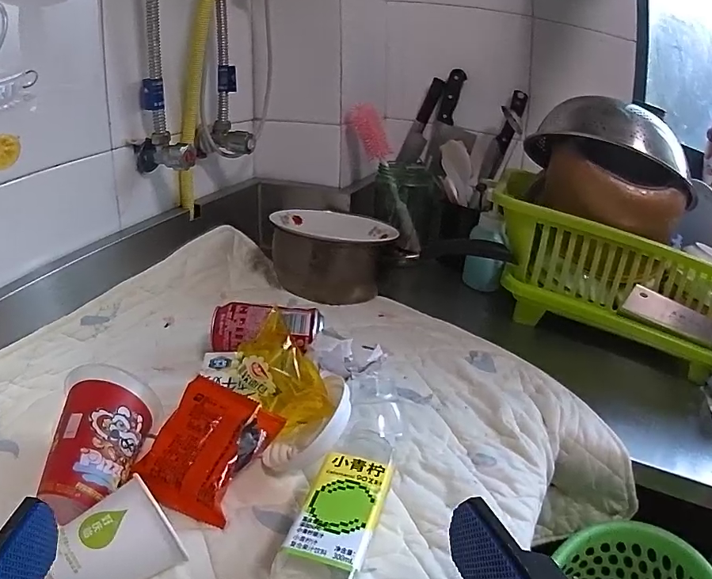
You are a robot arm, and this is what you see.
Camera distance of the white paper cup at 116,550 (inches)? Leave out the unit.

9.1

What distance is the surface at 408,28 from the camera at (inches)? Leave out the unit.

33.6

Need depth of the surface at 532,201 from the camera. Report lengths in inches. Leave out the unit.

29.3

If you stretched a string from the white paper cup at 116,550 straight to the surface at 184,565, how long would it be (inches)? Leave out the unit.

2.7

Say the depth of the surface at 184,565. Report lengths in inches. Leave out the unit.

11.2

Okay, how far behind the surface at 343,484 does the surface at 474,219 sit (inches)? Leave out the unit.

18.8

